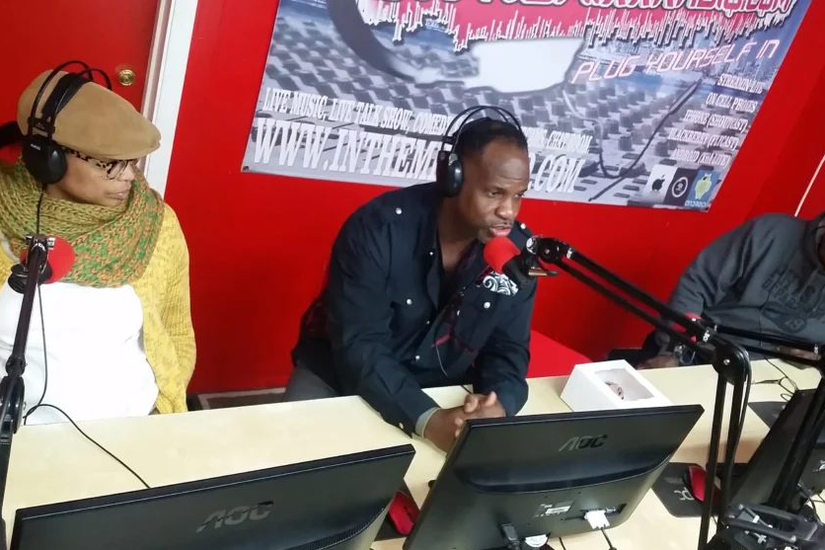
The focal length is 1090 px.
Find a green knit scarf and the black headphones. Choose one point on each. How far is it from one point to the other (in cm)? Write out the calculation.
Green knit scarf: pixel (72, 221), depth: about 181.9 cm
Black headphones: pixel (43, 125), depth: about 169.7 cm
Gap across the image: about 14.3 cm
Depth gap = 181.9 - 169.7 = 12.2 cm
Distance = sqrt(gap across the image^2 + depth gap^2) = sqrt(14.3^2 + 12.2^2) = 18.8 cm
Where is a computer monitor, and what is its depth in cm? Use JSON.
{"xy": [543, 480], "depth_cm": 157.7}
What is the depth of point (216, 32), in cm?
229.5
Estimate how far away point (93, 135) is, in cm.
173.7
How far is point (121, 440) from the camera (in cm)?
173.9
